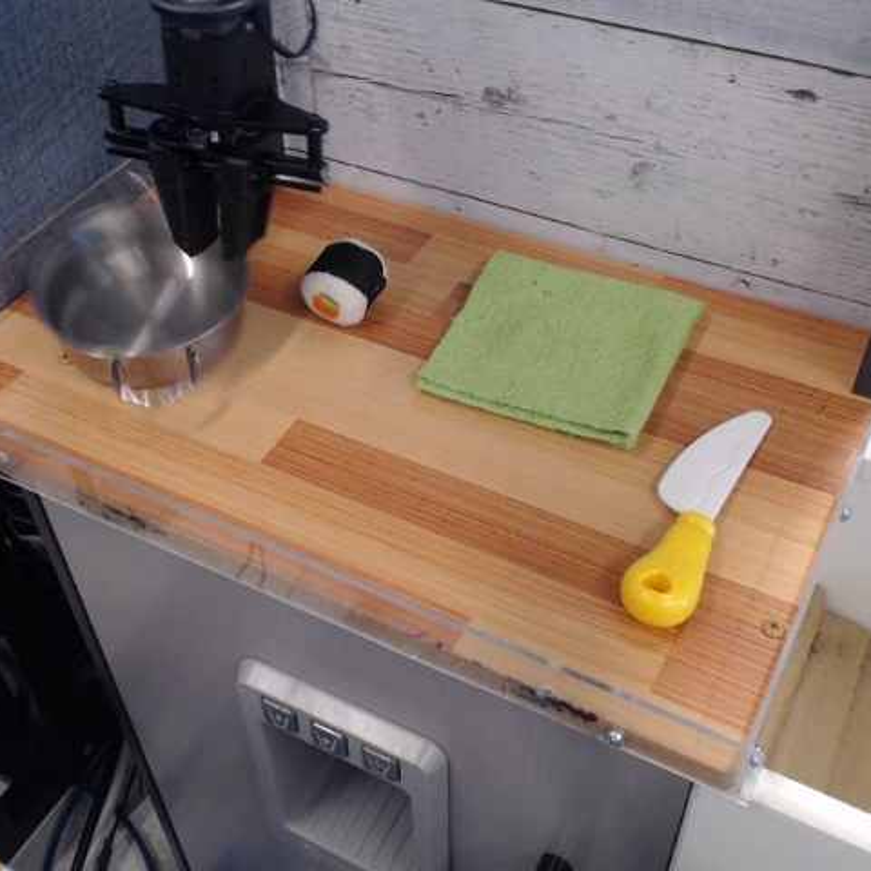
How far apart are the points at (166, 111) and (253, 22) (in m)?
0.051
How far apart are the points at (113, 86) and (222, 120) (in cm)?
5.9
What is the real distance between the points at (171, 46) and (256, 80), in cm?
4.0
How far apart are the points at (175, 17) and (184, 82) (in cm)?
3.0
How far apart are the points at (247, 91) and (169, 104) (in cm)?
3.2
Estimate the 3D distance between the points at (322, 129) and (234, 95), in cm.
3.8
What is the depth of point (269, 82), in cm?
47.5
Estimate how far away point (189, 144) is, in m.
0.471
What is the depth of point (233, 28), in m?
0.432
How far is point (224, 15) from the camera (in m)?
0.420
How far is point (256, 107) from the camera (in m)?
0.459
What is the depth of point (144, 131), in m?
0.480
